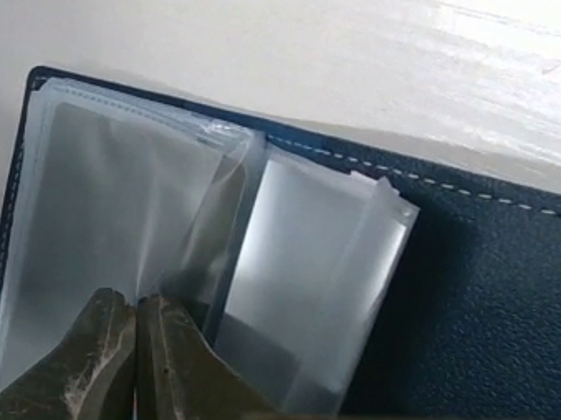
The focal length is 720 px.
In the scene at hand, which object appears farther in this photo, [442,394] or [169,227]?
[169,227]

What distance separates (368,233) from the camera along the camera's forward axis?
0.130 meters

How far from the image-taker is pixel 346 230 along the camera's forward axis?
0.437 ft

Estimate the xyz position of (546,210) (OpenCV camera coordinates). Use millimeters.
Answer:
(40, 0, 120)

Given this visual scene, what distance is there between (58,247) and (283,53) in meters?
0.072

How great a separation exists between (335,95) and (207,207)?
34 millimetres

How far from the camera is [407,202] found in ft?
0.426

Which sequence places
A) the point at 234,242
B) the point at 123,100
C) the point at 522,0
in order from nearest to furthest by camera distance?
1. the point at 522,0
2. the point at 234,242
3. the point at 123,100

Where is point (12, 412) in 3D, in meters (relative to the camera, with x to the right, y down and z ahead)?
(-0.031, 0.024, 0.079)

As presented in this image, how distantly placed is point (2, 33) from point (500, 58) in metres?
0.153

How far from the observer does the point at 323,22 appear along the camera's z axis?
0.147 metres

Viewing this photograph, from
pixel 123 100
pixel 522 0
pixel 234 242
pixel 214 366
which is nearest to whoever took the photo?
pixel 214 366

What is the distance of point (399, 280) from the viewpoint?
131 millimetres

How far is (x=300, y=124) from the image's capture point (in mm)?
149

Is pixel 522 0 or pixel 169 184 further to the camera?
pixel 169 184

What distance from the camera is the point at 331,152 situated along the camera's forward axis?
0.142 m

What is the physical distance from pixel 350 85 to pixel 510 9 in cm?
3.1

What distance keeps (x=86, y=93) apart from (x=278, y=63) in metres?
0.052

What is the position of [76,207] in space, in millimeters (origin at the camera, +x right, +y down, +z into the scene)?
(-49, -1, 168)

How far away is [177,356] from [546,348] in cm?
5.7

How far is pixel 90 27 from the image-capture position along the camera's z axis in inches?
7.41

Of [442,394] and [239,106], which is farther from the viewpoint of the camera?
[239,106]

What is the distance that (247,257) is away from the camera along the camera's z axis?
14.4 centimetres
